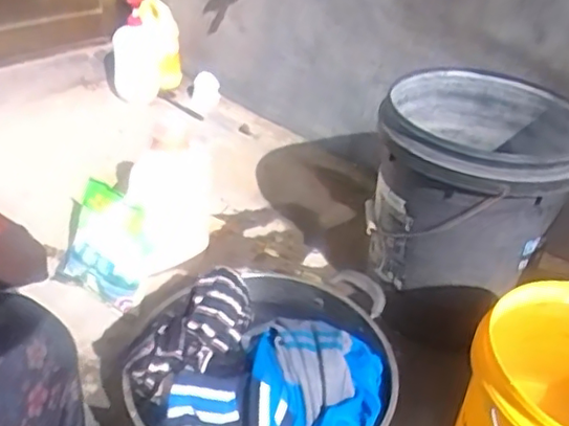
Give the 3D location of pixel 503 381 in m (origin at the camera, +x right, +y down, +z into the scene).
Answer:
(0.231, 0.178, 0.672)

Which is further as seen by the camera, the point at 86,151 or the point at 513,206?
the point at 86,151

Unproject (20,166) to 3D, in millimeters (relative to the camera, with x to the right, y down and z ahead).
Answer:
(-591, -103, 1450)

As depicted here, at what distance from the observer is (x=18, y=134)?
1.534m

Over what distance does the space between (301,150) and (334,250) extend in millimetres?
333

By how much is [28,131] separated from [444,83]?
100.2cm

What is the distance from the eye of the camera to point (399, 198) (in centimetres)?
96.2

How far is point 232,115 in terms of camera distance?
167.4cm

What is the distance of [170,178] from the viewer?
147.2 centimetres

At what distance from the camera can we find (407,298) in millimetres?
1058

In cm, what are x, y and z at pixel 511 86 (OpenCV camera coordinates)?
(38.4, -21.4, 106.5)

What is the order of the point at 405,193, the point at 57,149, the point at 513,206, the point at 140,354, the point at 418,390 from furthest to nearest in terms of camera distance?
the point at 57,149, the point at 418,390, the point at 405,193, the point at 513,206, the point at 140,354

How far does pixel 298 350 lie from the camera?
793 mm

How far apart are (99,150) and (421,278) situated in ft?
2.868

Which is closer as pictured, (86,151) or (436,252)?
(436,252)

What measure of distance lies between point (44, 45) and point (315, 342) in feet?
3.979

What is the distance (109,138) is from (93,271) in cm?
65.7

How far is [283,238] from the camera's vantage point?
126.0 cm

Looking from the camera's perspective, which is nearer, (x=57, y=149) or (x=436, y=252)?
(x=436, y=252)

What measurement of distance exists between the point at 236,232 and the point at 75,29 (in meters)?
0.797

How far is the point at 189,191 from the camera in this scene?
1.430 m

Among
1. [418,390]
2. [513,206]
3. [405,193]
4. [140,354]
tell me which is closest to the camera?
[140,354]

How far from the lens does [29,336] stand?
1.358ft
